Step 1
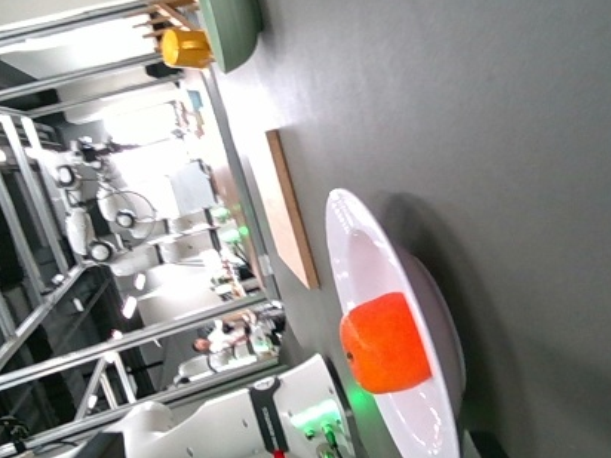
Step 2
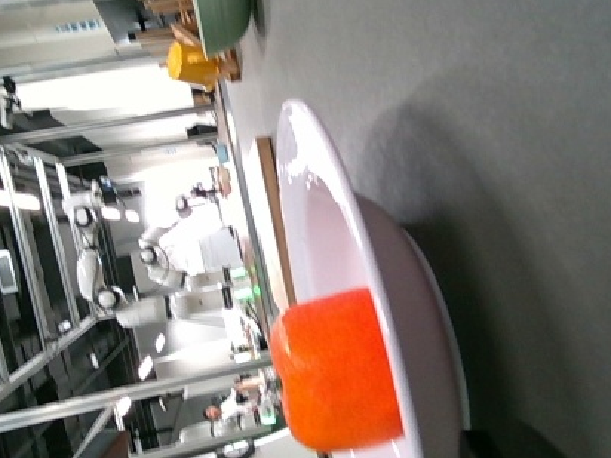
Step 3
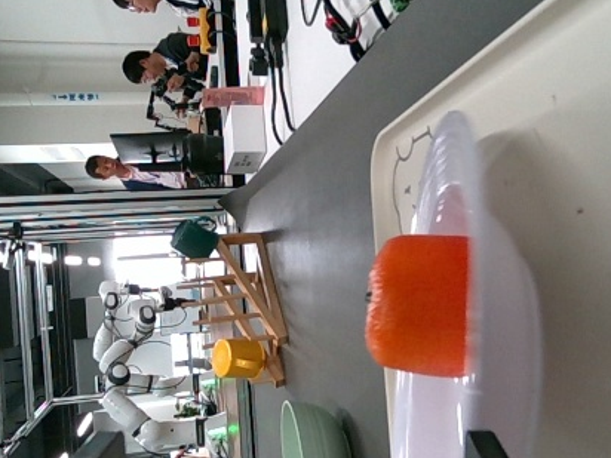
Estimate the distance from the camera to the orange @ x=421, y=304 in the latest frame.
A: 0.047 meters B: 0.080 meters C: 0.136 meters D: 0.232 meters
D

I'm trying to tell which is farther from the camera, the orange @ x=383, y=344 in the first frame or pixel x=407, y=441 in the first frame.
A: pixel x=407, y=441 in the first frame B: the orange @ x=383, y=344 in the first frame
A

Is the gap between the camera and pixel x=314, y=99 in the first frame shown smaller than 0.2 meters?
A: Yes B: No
B

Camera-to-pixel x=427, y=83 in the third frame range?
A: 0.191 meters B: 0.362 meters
B

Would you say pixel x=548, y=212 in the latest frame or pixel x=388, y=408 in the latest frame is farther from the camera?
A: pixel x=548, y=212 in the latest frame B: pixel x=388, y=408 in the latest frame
B

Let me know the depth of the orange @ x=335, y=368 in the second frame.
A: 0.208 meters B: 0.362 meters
A

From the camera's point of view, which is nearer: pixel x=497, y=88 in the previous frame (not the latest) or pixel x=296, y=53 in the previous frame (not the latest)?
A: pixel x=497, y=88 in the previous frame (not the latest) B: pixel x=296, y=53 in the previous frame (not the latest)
A

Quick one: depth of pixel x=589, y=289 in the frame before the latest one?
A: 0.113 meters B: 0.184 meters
A

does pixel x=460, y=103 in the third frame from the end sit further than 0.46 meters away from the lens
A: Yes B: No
B

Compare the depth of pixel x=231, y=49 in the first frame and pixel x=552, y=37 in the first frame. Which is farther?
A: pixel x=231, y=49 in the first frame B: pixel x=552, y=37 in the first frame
A

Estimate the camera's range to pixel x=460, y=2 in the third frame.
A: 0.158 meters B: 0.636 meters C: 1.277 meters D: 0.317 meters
D

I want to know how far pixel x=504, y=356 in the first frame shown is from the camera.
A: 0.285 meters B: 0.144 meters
A

